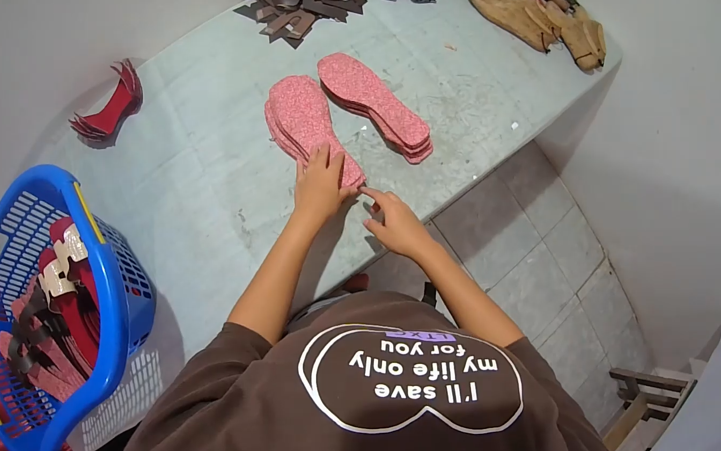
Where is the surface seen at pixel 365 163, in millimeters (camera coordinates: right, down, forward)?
(8, -113, 595)

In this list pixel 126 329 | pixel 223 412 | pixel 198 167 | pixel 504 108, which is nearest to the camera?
pixel 223 412

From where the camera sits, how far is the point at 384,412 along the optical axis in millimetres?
183

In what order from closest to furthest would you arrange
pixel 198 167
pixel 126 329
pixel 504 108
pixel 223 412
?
pixel 223 412 → pixel 126 329 → pixel 198 167 → pixel 504 108

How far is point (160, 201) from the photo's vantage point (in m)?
0.550

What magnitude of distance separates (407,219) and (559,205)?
1.277m

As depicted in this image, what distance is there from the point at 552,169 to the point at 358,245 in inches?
50.86

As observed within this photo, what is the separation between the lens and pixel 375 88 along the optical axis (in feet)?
1.914

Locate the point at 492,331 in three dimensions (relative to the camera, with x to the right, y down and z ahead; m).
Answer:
(0.161, 0.131, 0.367)

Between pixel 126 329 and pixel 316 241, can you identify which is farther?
pixel 316 241

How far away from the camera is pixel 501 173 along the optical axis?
1361 mm

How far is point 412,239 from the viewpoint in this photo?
1.492 ft

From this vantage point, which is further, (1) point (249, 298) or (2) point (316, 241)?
(2) point (316, 241)

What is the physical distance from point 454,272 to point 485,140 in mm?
334

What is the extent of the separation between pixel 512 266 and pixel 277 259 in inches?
47.46

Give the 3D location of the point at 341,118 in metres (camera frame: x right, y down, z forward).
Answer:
(-0.037, -0.205, 0.611)

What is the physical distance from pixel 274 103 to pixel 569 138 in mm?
1319

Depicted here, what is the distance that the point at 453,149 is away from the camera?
0.613m

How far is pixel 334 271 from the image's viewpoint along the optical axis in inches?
21.97

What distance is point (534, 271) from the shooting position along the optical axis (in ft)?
4.369

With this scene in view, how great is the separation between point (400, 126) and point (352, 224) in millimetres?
195

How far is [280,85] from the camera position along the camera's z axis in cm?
57.5

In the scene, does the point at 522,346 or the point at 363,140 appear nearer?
the point at 522,346
